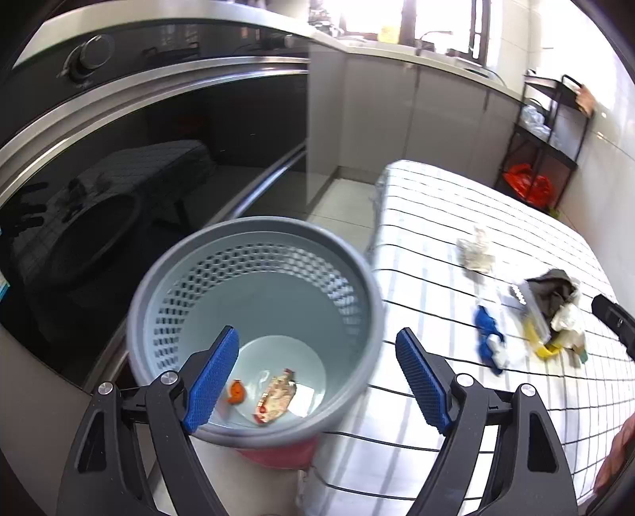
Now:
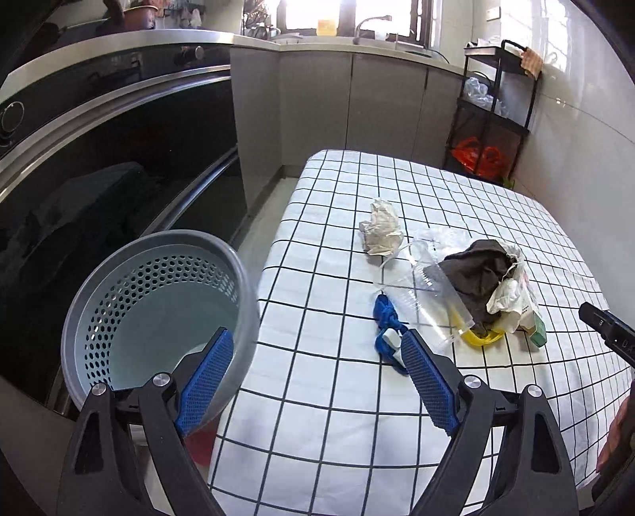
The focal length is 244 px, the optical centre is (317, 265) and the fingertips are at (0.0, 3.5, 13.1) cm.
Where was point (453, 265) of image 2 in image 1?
[534, 288]
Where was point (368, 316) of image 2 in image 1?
[472, 324]
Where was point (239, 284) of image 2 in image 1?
[366, 281]
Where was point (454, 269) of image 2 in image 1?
[535, 291]
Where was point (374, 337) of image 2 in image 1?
[477, 342]
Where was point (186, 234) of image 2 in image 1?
[290, 222]
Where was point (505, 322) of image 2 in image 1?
[563, 339]
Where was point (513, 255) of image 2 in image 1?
[575, 284]
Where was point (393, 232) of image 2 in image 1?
[486, 251]
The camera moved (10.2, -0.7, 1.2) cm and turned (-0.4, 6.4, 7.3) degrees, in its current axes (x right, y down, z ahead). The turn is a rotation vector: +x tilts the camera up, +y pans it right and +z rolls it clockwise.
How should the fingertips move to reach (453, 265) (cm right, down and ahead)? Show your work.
Match in image 1: (534, 288)
Lens distortion: too large to triangulate
Estimated depth ≈ 23.0 cm
Right of the camera ≈ 14.4 cm
Down from the camera ≈ 0.0 cm
From the fingertips = (right, down, depth) - fingertips = (14.4, 0.0, 23.0) - (0.0, 3.5, 13.1) = (14.4, -3.5, 9.9) cm
Would the fingertips close on that exact spot? no
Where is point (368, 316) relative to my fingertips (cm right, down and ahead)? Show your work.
Match in image 1: (472, 324)
Lens distortion: too large to triangulate
Estimated depth ≈ 23.5 cm
Right of the camera ≈ 5.1 cm
Down from the camera ≈ 5.1 cm
From the fingertips = (right, down, depth) - fingertips = (5.1, 5.1, 23.5) - (0.0, 3.5, 13.1) = (5.1, 1.6, 10.4) cm
Would the fingertips close on that exact spot? no
